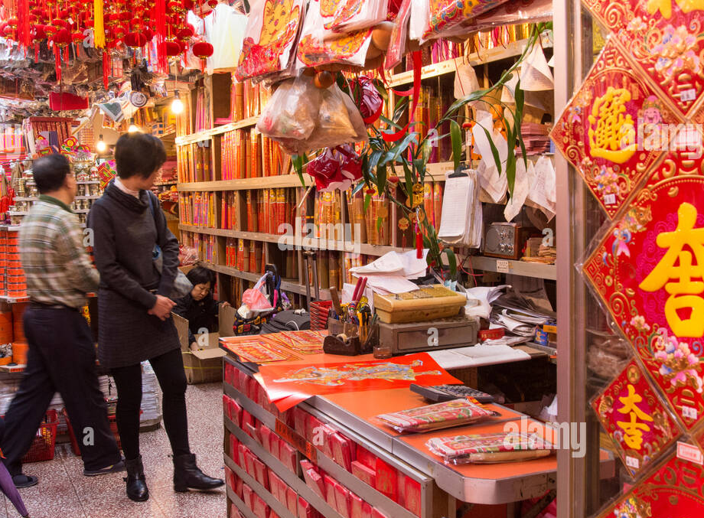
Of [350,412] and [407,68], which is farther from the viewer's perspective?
[407,68]

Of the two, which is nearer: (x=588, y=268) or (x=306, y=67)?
(x=588, y=268)

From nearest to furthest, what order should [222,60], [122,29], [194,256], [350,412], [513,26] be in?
[350,412], [513,26], [122,29], [222,60], [194,256]

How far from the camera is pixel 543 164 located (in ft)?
10.1

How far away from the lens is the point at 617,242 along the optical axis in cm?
128

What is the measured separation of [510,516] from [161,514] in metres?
1.84

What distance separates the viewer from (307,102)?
2668 mm

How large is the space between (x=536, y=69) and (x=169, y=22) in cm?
207

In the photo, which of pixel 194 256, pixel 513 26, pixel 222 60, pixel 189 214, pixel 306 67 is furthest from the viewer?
pixel 189 214

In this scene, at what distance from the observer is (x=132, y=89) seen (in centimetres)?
597

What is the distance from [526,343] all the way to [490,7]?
154 cm

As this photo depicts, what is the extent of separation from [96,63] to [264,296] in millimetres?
2208

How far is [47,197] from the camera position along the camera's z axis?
3.39m

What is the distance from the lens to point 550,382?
116 inches

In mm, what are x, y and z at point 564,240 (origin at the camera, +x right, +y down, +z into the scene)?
(391, -33, 1392)

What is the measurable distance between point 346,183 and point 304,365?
1364 millimetres

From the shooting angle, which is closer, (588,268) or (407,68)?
(588,268)

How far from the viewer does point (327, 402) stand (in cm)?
214

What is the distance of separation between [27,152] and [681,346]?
23.4ft

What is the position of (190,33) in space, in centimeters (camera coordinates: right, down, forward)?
(-87, -121, 398)

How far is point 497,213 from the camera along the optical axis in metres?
3.46

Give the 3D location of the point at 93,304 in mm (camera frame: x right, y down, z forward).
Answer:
(-1730, 303, 4903)

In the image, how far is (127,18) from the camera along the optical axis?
382cm
